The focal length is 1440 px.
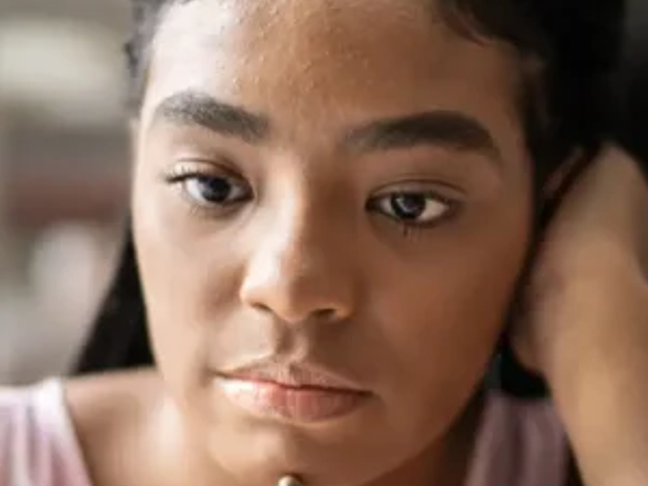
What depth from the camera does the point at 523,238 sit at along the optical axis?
441 millimetres

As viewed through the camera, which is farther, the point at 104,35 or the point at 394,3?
the point at 104,35

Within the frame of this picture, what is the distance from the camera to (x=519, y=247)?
44 cm

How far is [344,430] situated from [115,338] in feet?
0.29

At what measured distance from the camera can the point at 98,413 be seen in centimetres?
47

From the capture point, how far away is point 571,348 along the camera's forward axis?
0.44 m

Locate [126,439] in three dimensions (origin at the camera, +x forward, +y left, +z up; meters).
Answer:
(0.46, 0.06, -0.06)

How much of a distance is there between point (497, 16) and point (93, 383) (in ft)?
0.57

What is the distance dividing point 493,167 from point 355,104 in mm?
52

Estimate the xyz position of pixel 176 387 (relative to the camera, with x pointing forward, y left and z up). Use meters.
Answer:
(0.43, 0.04, -0.04)

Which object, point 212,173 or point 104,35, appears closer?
point 212,173

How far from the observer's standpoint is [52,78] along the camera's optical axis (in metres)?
0.51

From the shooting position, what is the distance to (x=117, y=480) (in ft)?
1.50

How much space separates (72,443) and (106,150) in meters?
0.09

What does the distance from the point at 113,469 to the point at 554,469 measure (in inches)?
5.5

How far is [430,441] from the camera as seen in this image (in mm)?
444

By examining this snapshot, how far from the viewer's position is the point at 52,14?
51 cm

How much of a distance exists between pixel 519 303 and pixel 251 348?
88 mm

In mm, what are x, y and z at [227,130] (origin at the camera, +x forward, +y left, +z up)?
(402, 26, 31)

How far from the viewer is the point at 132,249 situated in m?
0.44

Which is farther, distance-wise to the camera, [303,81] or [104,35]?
[104,35]
